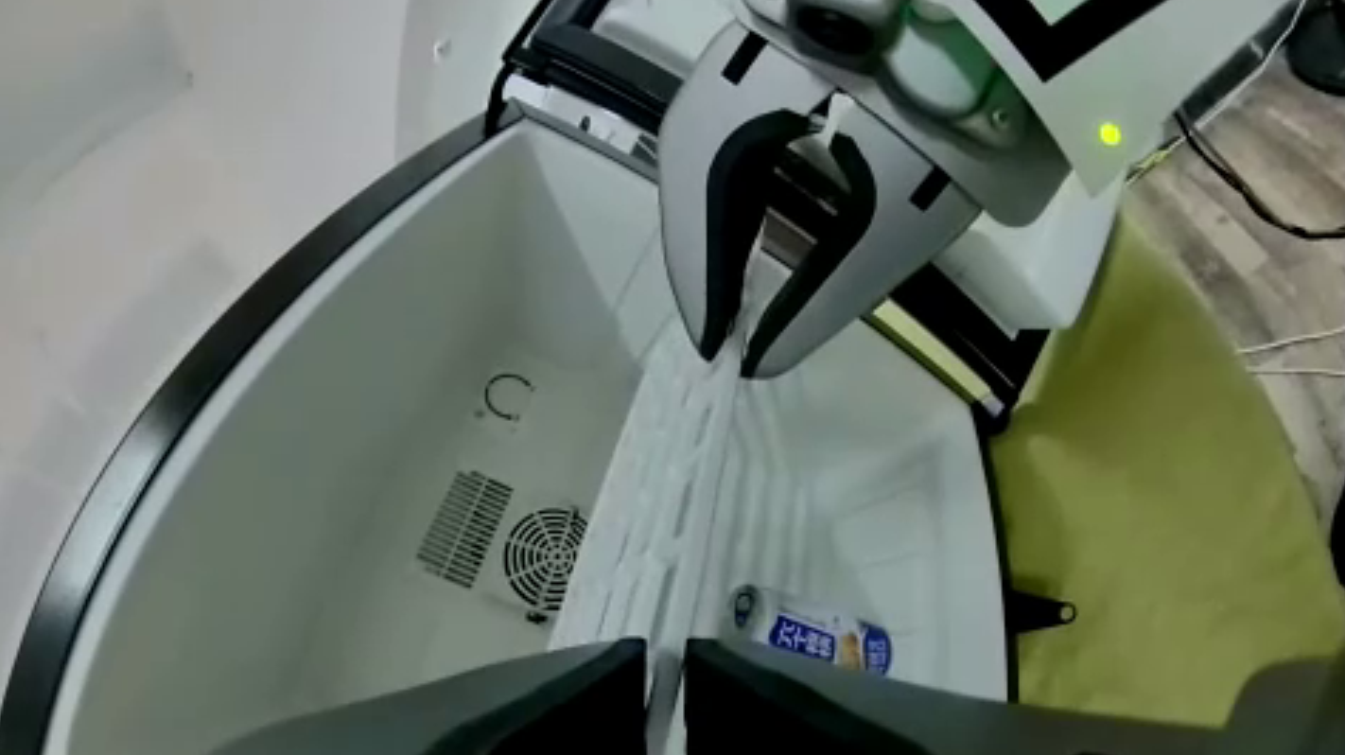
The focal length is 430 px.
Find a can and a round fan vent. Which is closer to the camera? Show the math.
Can: pixel (810, 631), depth ≈ 26.4 cm
Round fan vent: pixel (543, 546), depth ≈ 32.1 cm
Compare the depths: 26.4 < 32.1
Answer: can
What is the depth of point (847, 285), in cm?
12.8
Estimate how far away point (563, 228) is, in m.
0.279
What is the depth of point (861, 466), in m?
0.404
